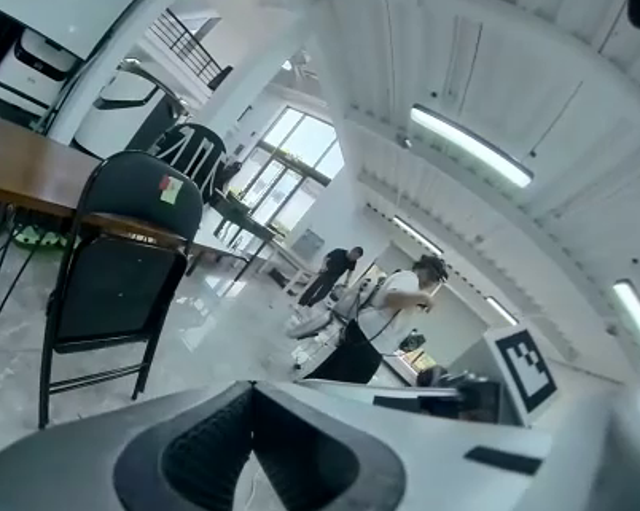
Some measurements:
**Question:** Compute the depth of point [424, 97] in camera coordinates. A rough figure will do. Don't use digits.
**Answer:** seven feet

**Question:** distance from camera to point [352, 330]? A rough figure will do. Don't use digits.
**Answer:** six feet

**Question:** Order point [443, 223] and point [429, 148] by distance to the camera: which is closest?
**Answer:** point [429, 148]

